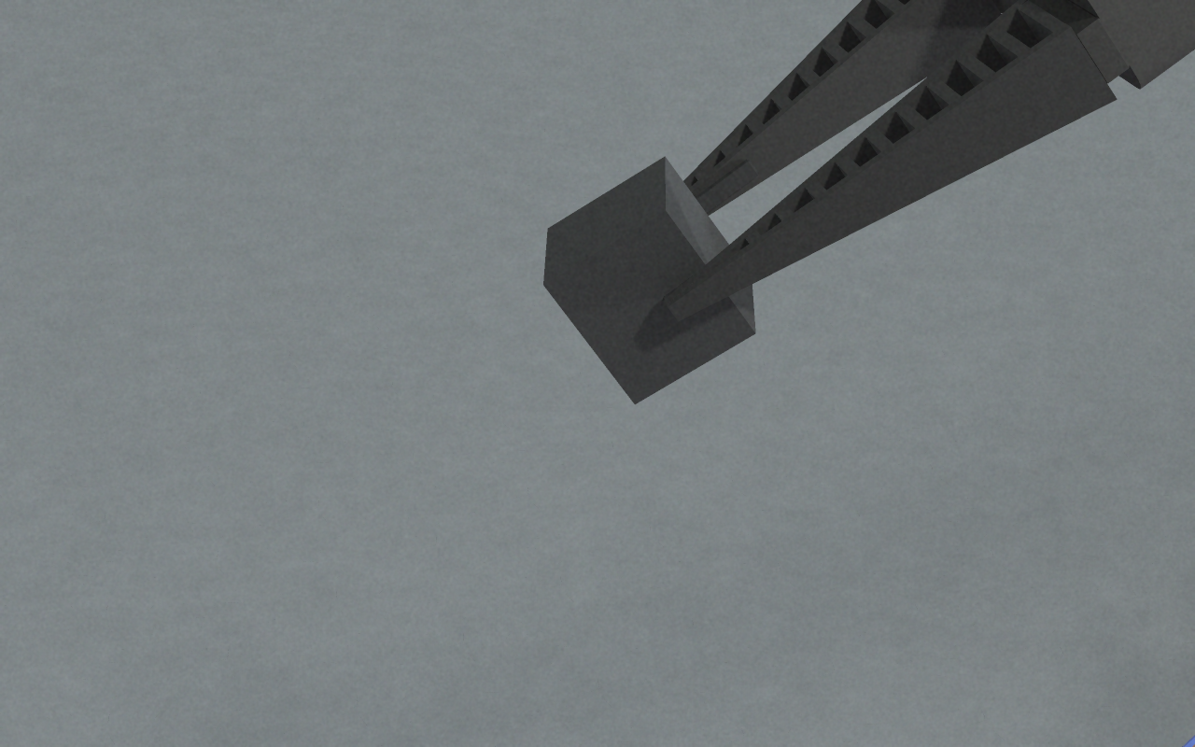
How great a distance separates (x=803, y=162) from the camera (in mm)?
4474

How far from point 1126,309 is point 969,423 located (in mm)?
494

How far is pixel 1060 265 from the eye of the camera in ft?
13.19

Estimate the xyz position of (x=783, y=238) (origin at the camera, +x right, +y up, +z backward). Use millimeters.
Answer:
(37, 27, -558)

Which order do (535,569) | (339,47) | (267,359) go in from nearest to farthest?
(535,569)
(267,359)
(339,47)

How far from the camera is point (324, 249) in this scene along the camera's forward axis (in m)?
4.05

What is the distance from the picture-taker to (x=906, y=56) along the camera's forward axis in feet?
1.97

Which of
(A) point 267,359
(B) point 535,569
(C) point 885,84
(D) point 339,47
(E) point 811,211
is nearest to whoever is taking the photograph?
(E) point 811,211

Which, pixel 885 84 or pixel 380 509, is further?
pixel 380 509

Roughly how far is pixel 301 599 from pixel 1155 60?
2.50 m

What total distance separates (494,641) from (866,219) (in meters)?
2.37

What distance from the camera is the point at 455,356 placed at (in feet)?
12.01

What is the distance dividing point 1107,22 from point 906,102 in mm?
44

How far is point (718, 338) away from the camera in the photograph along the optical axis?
57.8 centimetres

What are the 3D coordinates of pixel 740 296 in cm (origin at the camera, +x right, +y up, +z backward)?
(3.0, 1.6, -58.3)

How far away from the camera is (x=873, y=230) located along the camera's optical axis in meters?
4.16

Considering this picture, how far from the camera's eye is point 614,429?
11.272ft

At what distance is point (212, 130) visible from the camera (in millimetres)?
4611

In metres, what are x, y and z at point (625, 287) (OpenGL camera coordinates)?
(0.006, 0.018, -0.573)

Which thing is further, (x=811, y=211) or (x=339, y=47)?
(x=339, y=47)

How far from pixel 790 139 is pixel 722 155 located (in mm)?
16

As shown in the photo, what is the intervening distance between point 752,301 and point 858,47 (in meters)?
0.06

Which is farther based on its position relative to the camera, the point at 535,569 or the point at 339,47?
the point at 339,47
